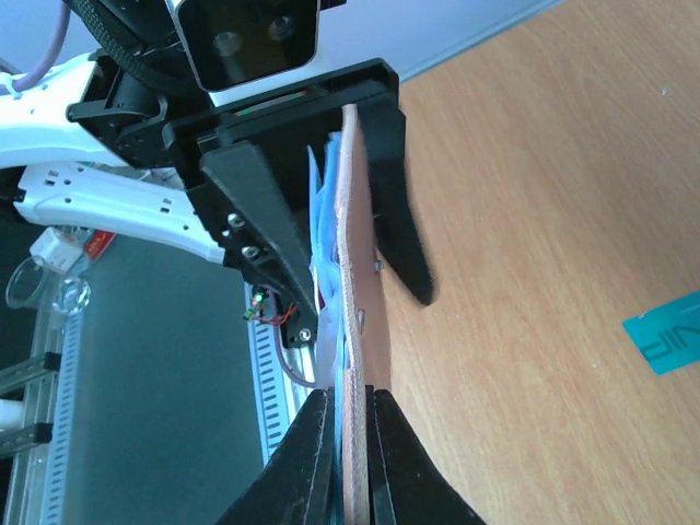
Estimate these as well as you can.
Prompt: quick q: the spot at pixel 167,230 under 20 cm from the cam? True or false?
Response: False

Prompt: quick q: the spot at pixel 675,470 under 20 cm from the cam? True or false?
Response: False

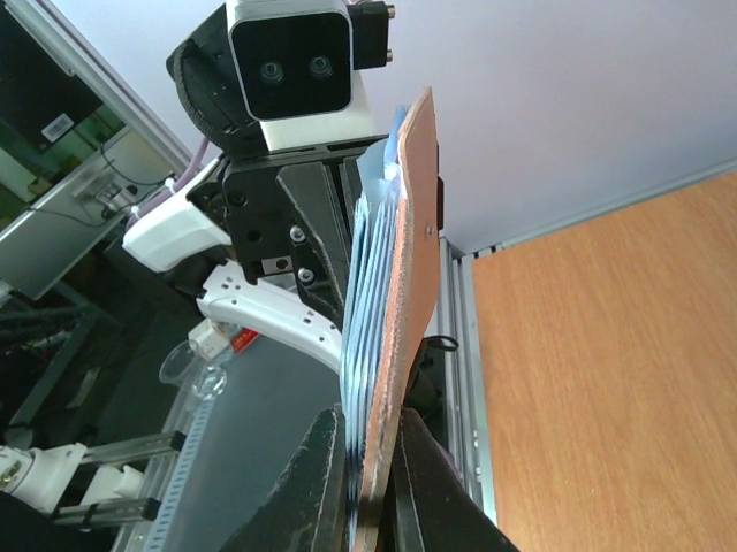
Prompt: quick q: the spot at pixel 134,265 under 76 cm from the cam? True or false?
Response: True

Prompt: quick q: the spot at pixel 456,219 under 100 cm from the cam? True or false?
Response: True

